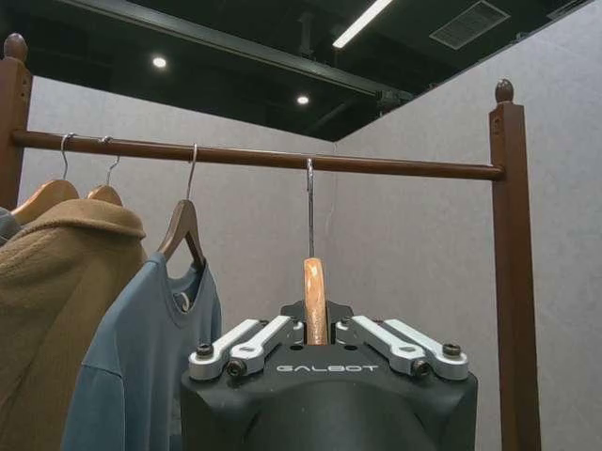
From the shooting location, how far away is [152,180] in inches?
50.22
